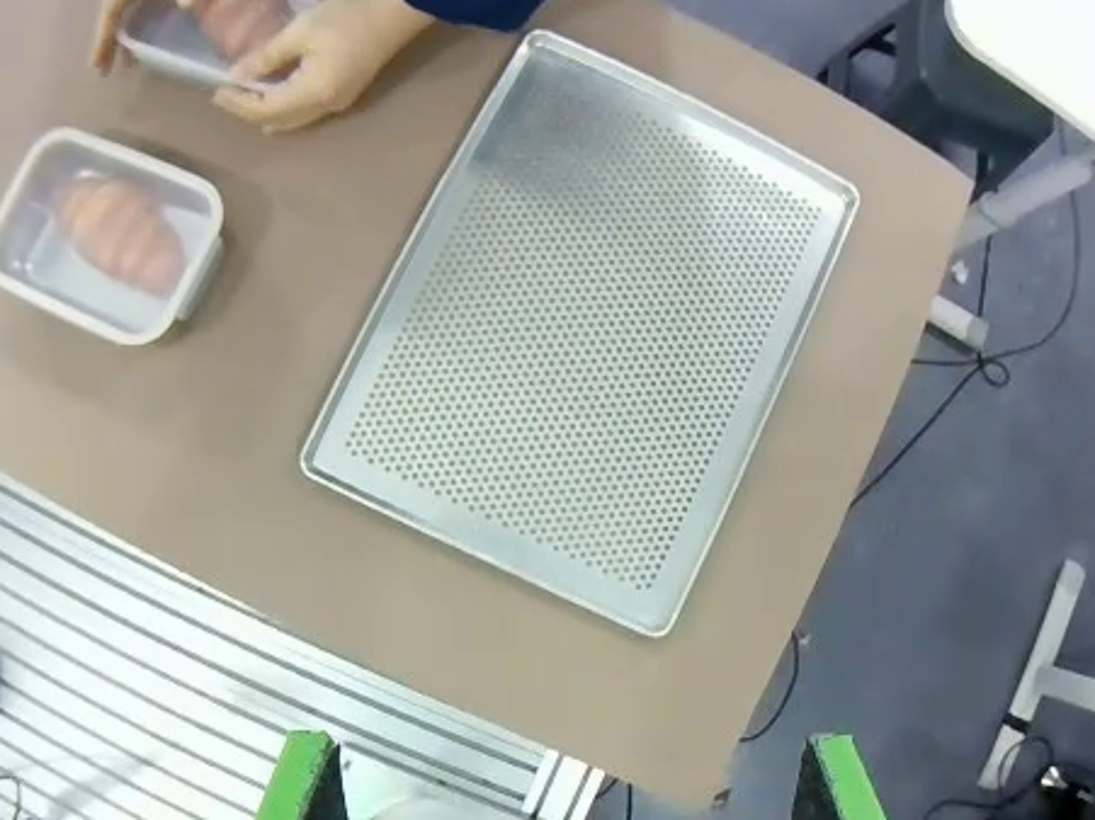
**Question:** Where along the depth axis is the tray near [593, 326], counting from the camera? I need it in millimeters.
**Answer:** Approximately 663 mm.

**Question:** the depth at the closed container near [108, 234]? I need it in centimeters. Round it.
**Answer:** It's 59 cm away.

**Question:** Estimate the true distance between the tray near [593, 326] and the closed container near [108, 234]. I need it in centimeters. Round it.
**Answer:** Looks like 39 cm.

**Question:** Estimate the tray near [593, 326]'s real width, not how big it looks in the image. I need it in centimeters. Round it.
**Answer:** roughly 31 cm

